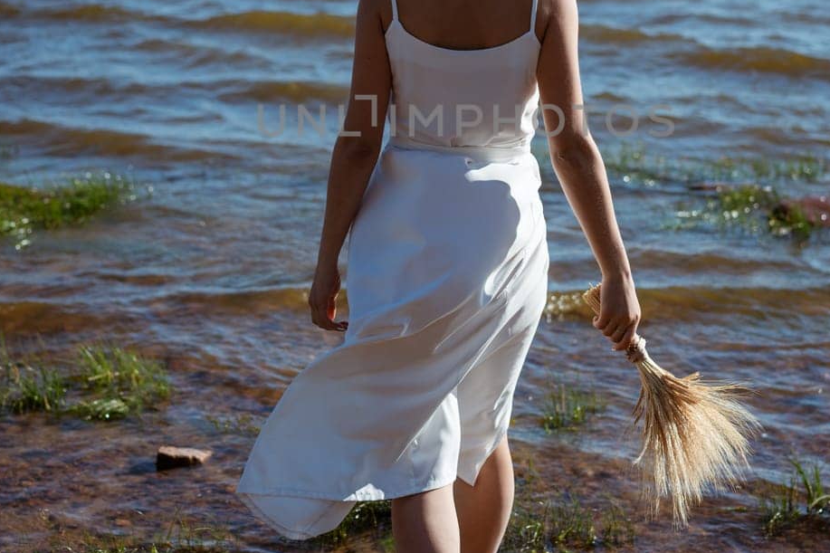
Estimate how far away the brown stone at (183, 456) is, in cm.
437.9
